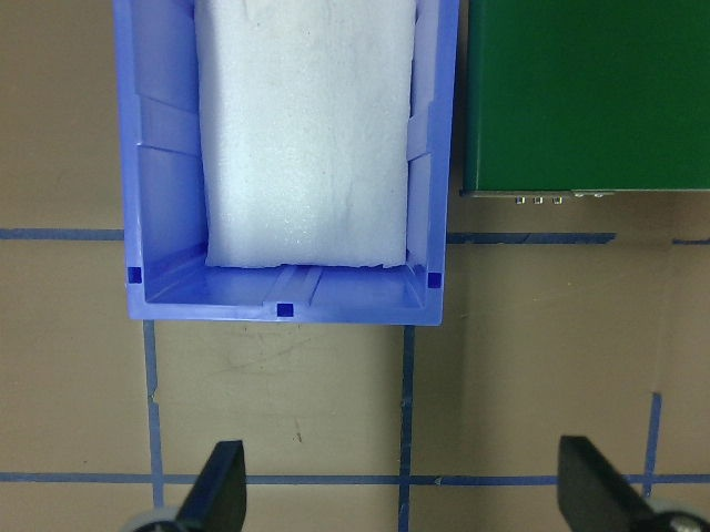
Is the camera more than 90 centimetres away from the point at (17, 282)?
no
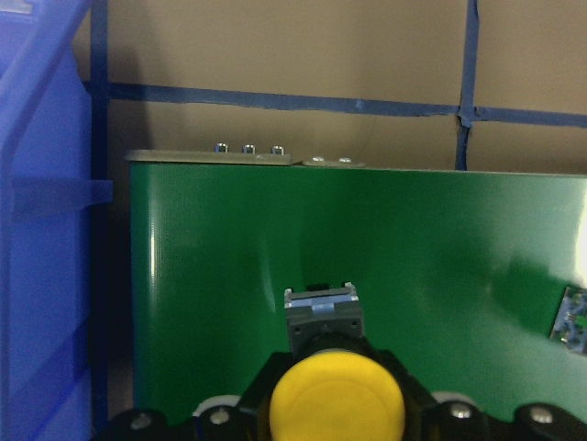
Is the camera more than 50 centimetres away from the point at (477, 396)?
no
